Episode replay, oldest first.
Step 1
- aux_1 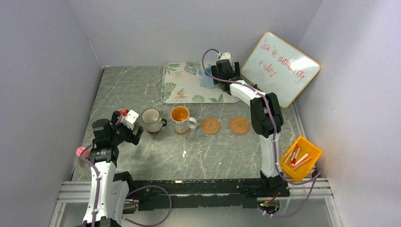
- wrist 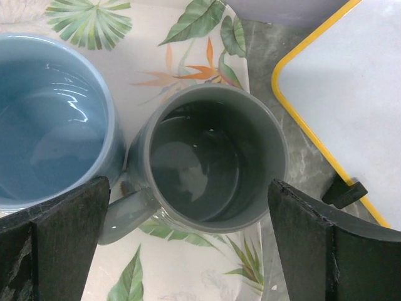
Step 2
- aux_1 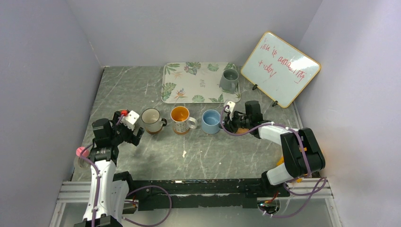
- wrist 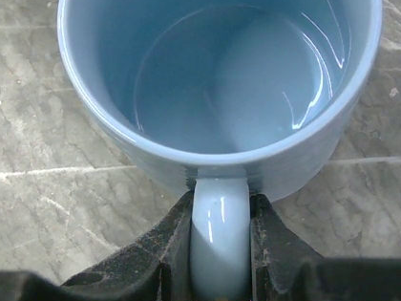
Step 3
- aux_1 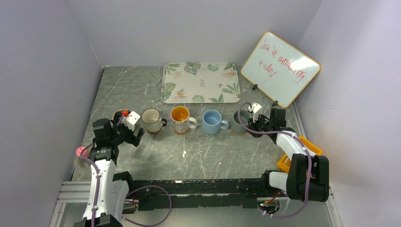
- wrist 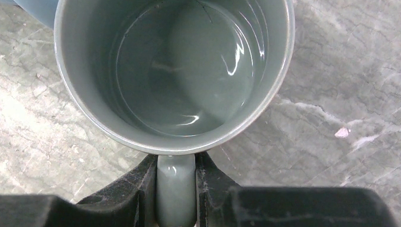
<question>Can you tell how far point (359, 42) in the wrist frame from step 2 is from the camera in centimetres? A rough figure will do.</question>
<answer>12</answer>
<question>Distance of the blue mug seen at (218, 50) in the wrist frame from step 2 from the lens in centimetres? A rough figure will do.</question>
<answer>18</answer>
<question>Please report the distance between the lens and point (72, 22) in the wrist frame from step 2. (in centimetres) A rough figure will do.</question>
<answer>12</answer>
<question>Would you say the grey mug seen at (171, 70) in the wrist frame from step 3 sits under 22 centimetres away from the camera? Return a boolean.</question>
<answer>true</answer>
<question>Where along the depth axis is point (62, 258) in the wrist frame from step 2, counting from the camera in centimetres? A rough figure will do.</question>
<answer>20</answer>
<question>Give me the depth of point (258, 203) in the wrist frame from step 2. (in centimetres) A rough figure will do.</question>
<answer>13</answer>
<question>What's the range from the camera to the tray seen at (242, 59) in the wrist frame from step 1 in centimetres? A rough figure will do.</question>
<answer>26</answer>
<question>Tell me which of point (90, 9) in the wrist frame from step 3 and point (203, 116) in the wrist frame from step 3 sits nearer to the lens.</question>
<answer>point (90, 9) in the wrist frame from step 3</answer>
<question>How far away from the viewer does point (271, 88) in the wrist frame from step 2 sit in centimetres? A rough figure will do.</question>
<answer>18</answer>
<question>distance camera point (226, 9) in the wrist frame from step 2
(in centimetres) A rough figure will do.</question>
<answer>18</answer>
